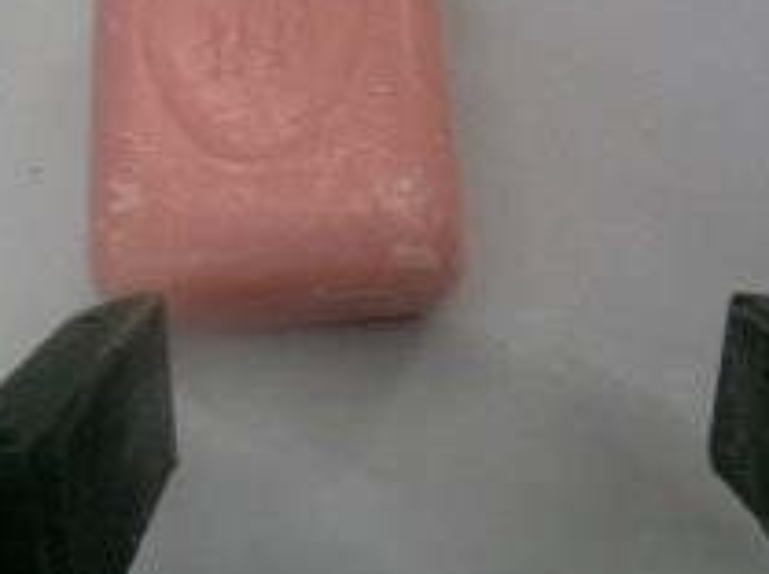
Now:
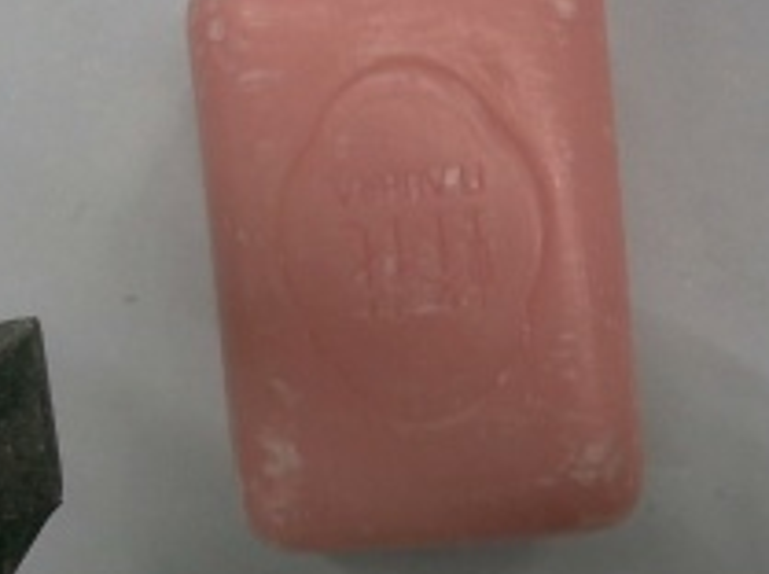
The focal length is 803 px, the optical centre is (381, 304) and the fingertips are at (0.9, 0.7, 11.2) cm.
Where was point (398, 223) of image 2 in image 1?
[242, 8]
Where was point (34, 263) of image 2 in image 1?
out of view
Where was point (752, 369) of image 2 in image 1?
[589, 218]
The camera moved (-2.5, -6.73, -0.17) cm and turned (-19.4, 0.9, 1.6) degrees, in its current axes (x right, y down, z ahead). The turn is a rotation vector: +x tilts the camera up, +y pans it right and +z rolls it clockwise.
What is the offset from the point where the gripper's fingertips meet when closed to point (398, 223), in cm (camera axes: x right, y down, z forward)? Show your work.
Match in image 1: (242, 8)
Lens distortion: small
Without the rotation = (242, 8) rotated by (19.4, -0.9, -1.6) degrees = (183, -357)
Parallax in y = -357 - 223 = -580 px
Pixels from centre = -357 - 304 = -661 px
Depth = (focal length * move down - pixels from centre * move ahead) / parallax = (803 * (-6.73) - (-661) * (-0.17)) / (-580) = (-5404.19 - 112.37) / (-580) = -5516.56 / (-580) = 9.5 cm
Right of the camera = (x - centre x) * depth / focal length = (398 - 381) * 9.5 / 803 = 0.2 cm
Down from the camera = (y - centre y) * depth / focal length = (223 - 304) * 9.5 / 803 = -1.0 cm
From the fingertips = (right, down, depth) - fingertips = (0.2, -1.0, 9.5) - (0.9, 0.7, 11.2) = (-0.7, -1.7, -1.7) cm
Between the fingers? no
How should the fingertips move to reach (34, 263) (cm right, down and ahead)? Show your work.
Match in image 1: out of view, so can't triangulate
Depth by eye: about 12.8 cm
Right of the camera = (x - centre x) * depth / focal length = (34 - 381) * 12.8 / 803 = -5.5 cm
Down from the camera = (y - centre y) * depth / focal length = (263 - 304) * 12.8 / 803 = -0.7 cm
From the fingertips = (right, down, depth) - fingertips = (-5.5, -0.7, 12.8) - (0.9, 0.7, 11.2) = (-6.4, -1.4, 1.6) cm
Between the fingers? no
